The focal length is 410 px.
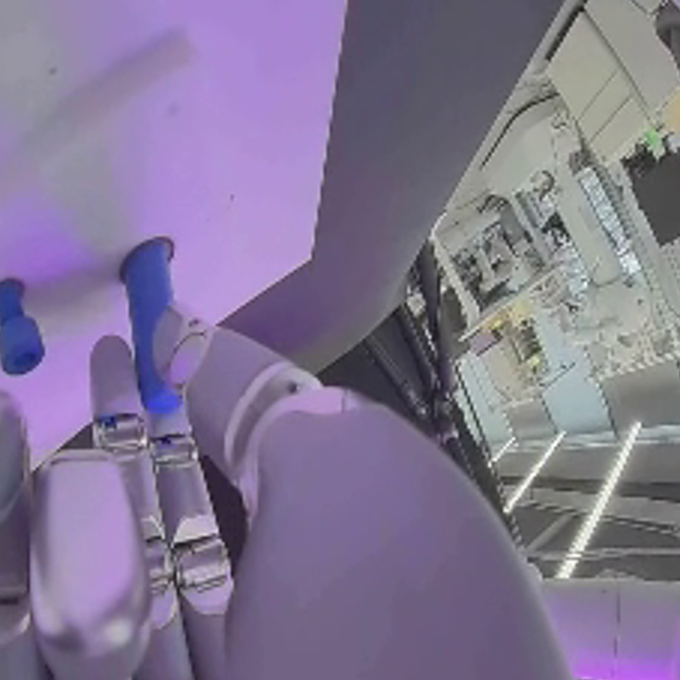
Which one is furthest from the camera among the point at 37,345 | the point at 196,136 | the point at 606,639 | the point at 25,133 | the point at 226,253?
the point at 606,639

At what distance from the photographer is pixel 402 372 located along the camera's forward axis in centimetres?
73.2

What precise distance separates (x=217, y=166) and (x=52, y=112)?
63mm

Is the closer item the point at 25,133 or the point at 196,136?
the point at 25,133

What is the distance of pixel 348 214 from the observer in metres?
0.244

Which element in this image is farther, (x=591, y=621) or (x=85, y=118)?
(x=591, y=621)

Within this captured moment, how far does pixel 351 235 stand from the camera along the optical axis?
0.276 metres

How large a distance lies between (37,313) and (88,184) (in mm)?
44

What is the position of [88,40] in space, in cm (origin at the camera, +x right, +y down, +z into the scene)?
(-4.8, -5.4, 6.8)

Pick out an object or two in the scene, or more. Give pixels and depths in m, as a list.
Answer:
- shorter blue peg [19,328]: 0.087 m
- upright blue peg [148,313]: 0.123 m

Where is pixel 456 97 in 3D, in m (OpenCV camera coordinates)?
(0.064, -0.105, 0.207)

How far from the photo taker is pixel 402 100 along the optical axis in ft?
0.589

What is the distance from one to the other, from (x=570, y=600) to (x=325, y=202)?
0.410 meters

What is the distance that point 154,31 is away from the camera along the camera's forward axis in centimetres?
8.0

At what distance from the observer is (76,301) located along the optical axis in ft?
0.403

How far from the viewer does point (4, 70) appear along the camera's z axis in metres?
0.057

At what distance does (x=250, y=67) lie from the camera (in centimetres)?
11.0

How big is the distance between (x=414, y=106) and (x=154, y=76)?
0.440 feet
